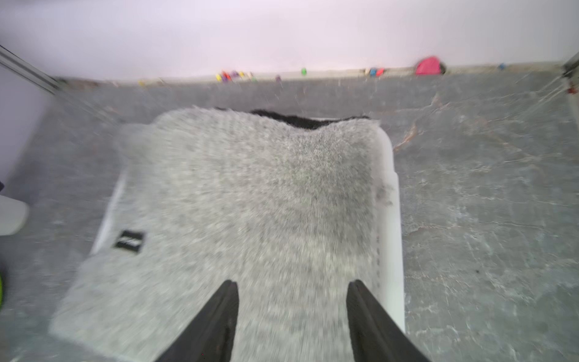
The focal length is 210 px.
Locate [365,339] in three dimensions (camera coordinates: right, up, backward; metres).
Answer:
(0.028, -0.055, -0.078)

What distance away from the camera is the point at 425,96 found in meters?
0.35

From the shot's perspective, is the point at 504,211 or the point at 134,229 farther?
the point at 504,211

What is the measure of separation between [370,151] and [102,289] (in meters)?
0.27

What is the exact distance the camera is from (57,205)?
422 millimetres

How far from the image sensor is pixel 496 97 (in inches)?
13.07

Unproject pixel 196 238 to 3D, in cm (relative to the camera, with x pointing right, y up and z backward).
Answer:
(-8.6, -4.9, -18.8)

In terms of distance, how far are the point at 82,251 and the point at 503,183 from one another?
27.58 inches

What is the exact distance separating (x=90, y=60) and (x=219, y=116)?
0.53 metres

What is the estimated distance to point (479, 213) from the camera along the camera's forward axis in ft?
0.94

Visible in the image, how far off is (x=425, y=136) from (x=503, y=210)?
137mm

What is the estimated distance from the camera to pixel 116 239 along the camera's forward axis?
21.8 centimetres

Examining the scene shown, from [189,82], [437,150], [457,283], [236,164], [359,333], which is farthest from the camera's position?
[189,82]

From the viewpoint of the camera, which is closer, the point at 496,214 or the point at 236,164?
the point at 236,164

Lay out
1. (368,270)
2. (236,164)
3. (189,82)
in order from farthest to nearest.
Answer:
(189,82), (236,164), (368,270)

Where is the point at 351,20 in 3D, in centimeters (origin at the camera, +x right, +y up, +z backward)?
(9.0, 22.0, -30.0)

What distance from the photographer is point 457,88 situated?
0.35 m

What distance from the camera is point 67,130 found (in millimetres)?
488

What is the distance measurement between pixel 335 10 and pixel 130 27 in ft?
1.25

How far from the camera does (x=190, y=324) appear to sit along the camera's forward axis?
6.6cm

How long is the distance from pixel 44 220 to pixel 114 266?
1.280 feet

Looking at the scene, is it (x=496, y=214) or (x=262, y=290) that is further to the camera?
(x=496, y=214)

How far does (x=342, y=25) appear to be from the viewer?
0.31 meters
